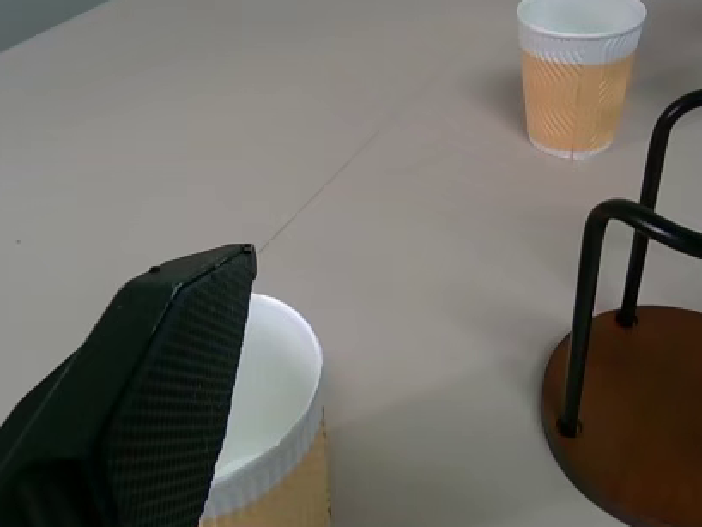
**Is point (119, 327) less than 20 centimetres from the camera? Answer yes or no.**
yes

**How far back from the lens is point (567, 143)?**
38.9 centimetres

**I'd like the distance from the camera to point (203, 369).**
8.4 centimetres

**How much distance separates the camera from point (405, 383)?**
30.0 centimetres

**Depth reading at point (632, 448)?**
24.4 centimetres

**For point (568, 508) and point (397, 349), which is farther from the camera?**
point (397, 349)

